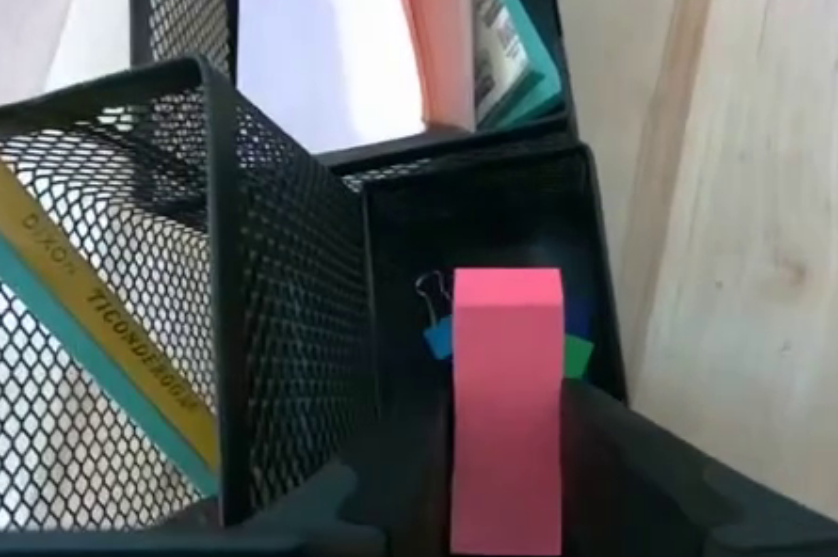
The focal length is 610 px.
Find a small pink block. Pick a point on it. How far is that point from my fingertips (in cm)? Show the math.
Where the fingertips would meet: pixel (502, 404), depth ≈ 11.0 cm
Small pink block: pixel (505, 518), depth ≈ 9.9 cm
Ahead = object depth - fingertip depth = 9.9 - 11.0 = -1.1 cm
Right of the fingertips ≈ 0.0 cm
Down from the fingertips ≈ 1.7 cm
Distance = sqrt(ahead^2 + right^2 + down^2) = sqrt((-1.1)^2 + 0.0^2 + 1.7^2) = 2.0 cm
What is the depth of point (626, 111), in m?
0.178
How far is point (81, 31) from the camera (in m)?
0.220
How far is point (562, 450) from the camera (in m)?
0.098
